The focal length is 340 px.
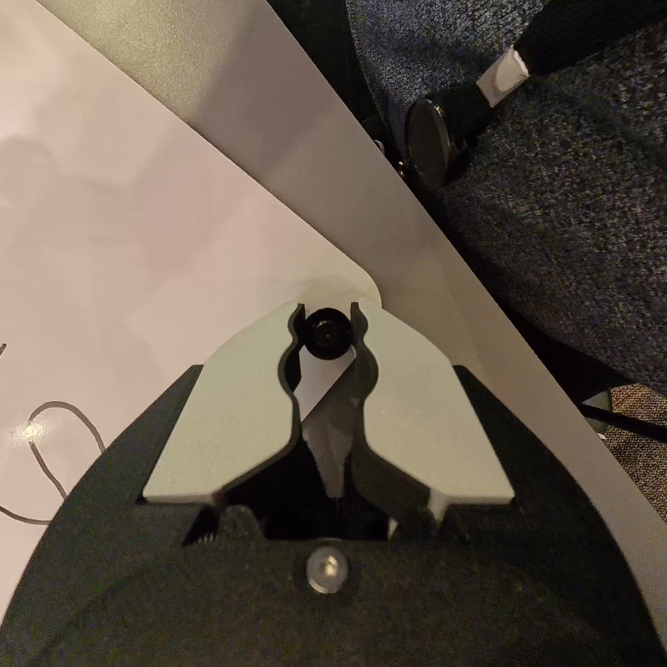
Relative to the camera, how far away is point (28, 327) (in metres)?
0.15

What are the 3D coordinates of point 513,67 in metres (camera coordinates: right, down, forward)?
(0.044, -0.064, 0.084)

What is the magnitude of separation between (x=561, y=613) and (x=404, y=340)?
0.221ft

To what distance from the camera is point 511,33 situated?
0.293ft

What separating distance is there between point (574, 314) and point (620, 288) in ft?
0.09

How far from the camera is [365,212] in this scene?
149mm

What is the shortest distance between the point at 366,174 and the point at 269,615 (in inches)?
5.94

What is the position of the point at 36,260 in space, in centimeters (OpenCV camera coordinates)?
(-13.1, -3.2, 15.0)

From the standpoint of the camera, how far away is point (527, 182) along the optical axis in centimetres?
10.5

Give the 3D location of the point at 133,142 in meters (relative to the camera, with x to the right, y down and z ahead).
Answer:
(-0.088, -0.084, 0.150)

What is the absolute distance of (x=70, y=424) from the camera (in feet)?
0.49

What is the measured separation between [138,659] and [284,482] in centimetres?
3.4

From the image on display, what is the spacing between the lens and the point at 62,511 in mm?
60

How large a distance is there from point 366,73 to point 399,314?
4.38 inches

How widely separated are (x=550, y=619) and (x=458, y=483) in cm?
2.2

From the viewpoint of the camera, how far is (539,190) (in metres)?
0.10

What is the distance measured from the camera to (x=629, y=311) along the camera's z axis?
10.9cm

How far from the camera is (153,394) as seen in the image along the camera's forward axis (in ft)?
0.49
